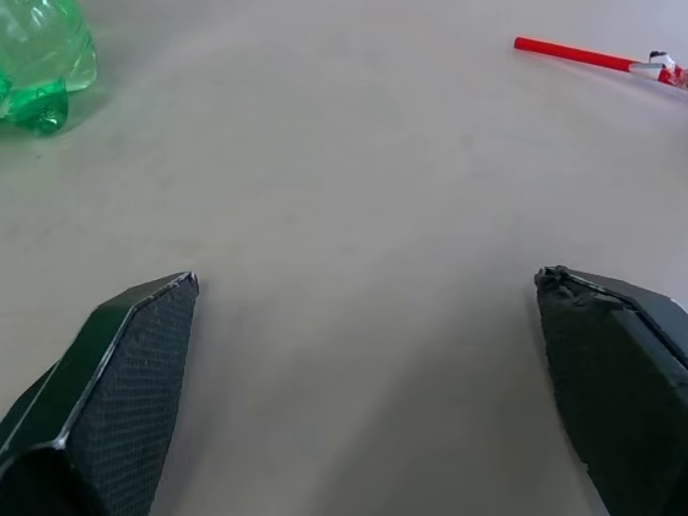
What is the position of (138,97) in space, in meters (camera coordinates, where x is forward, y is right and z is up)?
(0.155, -0.068, 0.053)

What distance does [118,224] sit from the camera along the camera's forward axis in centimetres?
12.0

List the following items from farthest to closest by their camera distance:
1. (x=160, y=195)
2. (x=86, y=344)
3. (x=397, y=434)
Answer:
(x=160, y=195) > (x=397, y=434) > (x=86, y=344)

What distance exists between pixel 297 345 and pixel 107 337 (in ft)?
0.139

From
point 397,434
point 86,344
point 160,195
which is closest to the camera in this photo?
point 86,344

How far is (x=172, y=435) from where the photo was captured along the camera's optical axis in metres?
0.080

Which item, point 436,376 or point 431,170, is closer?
point 436,376

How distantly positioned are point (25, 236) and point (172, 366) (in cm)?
6.6

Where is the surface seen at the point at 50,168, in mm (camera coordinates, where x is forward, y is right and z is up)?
(134, -84, 26)

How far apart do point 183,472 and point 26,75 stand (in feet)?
0.374

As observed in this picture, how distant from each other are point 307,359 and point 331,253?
2.7 centimetres

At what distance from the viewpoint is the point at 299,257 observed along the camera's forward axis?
11.4cm

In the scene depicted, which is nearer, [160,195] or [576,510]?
[576,510]

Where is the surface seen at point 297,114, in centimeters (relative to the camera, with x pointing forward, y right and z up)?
(14.8, -1.4, 4.4)

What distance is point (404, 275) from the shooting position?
0.363 ft

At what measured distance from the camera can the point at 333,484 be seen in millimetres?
85

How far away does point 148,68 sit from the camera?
16.5 centimetres

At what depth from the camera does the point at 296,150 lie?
0.138 meters

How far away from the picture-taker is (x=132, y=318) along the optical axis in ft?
0.231

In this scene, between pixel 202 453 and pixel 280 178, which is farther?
pixel 280 178

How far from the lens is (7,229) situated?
11.9 centimetres

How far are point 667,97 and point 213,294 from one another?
0.507ft

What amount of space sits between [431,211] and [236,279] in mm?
51
